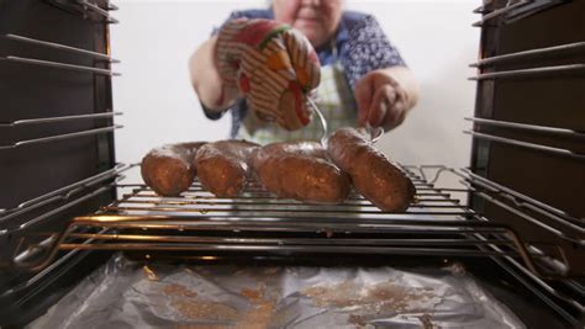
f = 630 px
How far from the camera would you say the patterned oven glove is? Measure in cm. Just the number. 100.9
Determine the physical width of the patterned oven glove. Measure in cm. Just the number. 13.6
Find the depth of the sausage seen at (300, 173). Measure in cm. Just the number. 77.5
